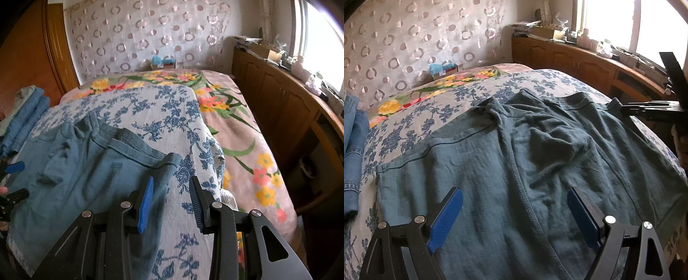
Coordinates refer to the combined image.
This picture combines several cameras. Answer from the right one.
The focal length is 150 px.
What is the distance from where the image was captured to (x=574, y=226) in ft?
0.352

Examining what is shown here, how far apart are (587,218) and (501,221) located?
0.073 m

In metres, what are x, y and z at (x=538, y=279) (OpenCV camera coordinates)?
(0.018, 0.104, 0.075)

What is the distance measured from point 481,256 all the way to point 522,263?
0.109ft

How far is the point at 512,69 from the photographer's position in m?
1.156

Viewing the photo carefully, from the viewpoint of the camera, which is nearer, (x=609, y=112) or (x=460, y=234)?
(x=460, y=234)

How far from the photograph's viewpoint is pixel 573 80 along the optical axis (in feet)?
1.141

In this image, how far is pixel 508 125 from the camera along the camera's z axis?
0.634ft

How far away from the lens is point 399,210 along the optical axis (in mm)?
108

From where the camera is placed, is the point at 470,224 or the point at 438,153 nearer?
the point at 470,224

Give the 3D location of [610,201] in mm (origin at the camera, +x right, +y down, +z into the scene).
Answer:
(96, 59, 119)

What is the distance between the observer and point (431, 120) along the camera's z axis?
0.218 m

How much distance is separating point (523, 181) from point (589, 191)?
0.068 meters

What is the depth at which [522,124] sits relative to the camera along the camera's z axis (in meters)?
0.193

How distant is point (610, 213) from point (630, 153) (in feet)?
0.342

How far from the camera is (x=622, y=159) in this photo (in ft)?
0.516

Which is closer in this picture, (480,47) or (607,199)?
(607,199)
